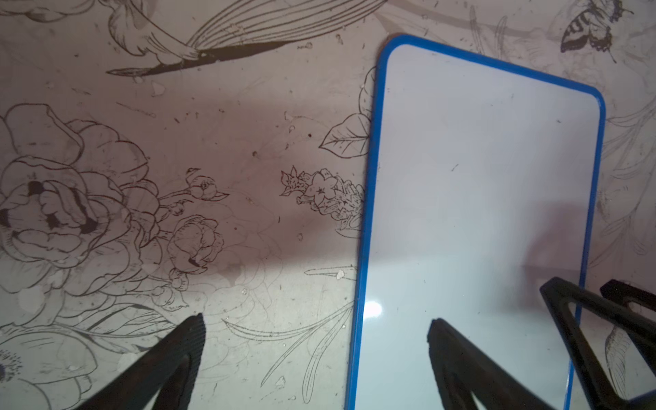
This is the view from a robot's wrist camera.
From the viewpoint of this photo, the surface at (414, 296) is 16.8 cm away.
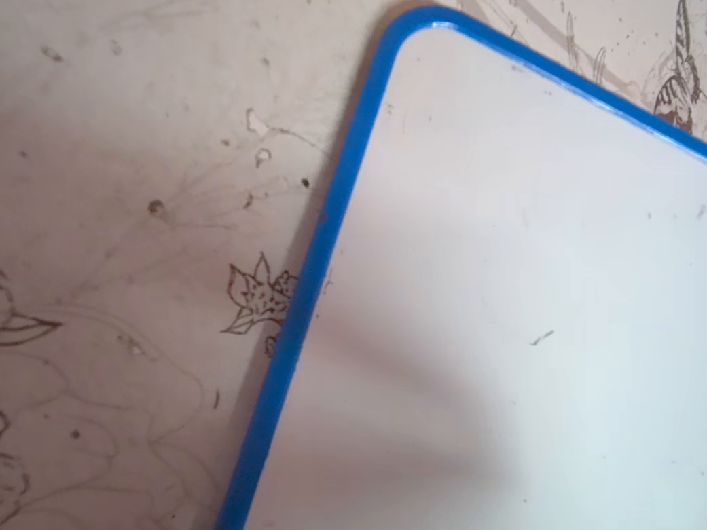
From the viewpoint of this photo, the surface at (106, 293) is 9.1 cm away.
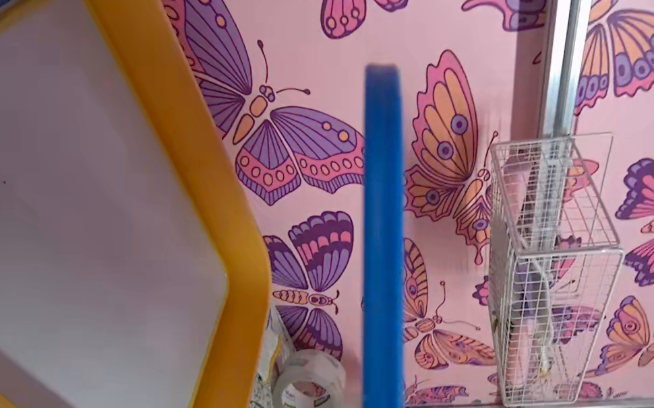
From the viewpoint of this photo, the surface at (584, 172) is 47.8 cm away.
